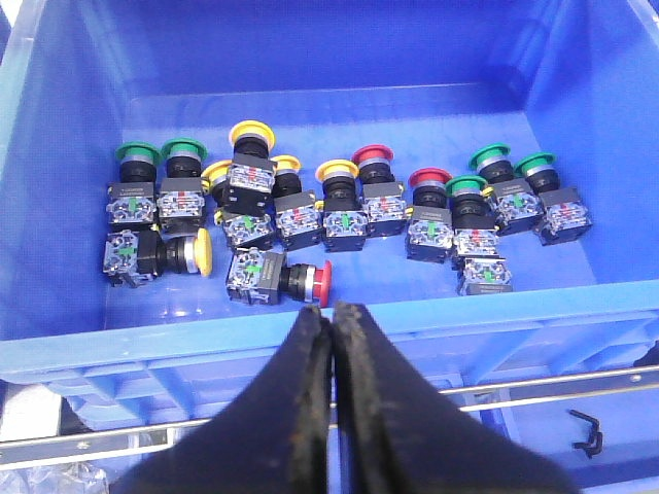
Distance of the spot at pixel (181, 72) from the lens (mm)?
478 mm.

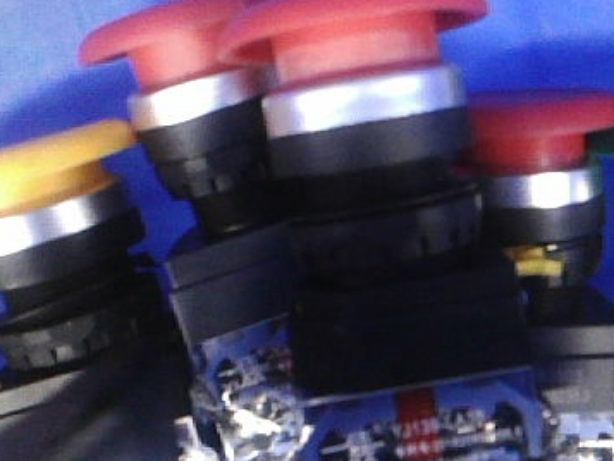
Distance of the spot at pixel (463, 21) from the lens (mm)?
119 mm.

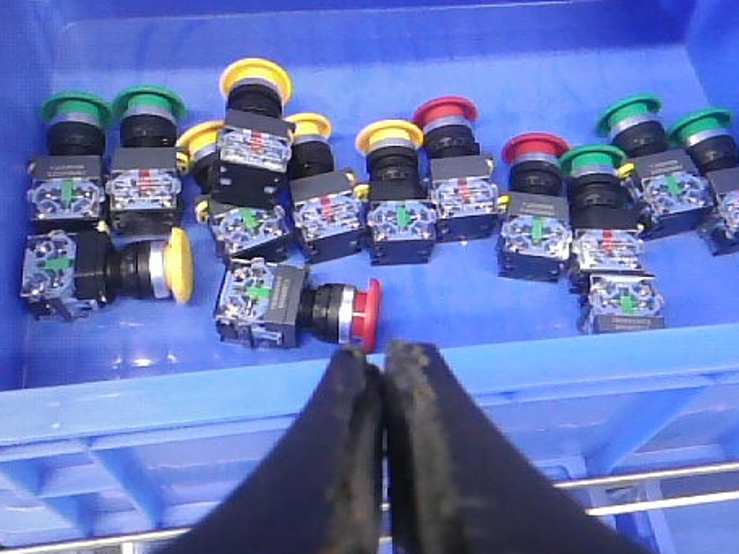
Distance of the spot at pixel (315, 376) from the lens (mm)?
231 mm.

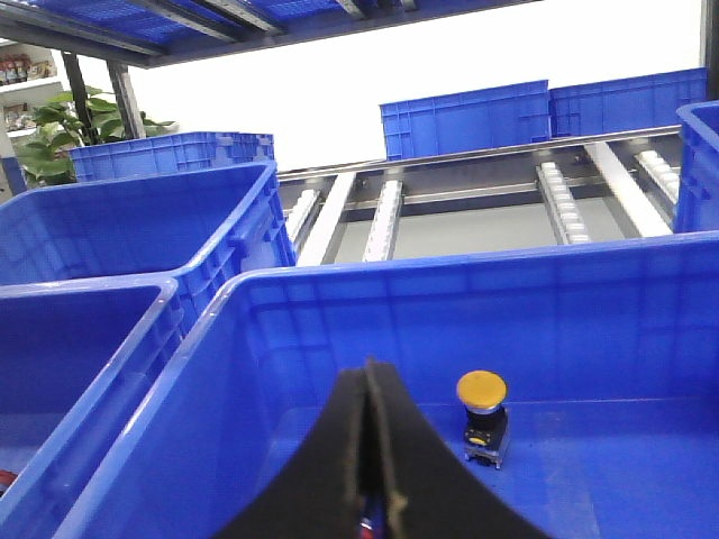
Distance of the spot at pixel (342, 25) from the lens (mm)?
1991 mm.

